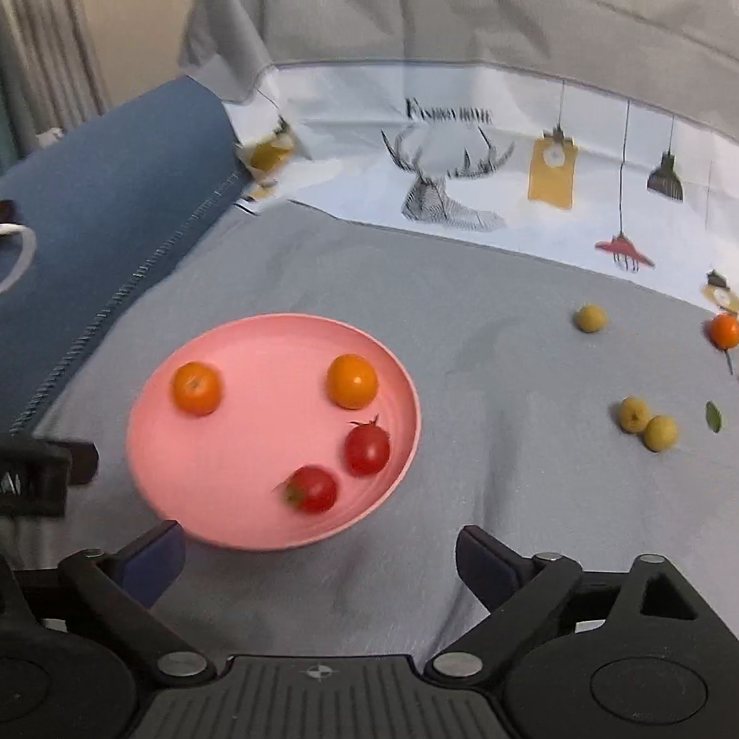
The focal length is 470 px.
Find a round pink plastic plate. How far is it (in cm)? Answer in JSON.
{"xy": [262, 337], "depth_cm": 37.6}
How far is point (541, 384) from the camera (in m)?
0.34
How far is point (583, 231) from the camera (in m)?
0.47
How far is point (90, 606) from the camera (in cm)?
6.9
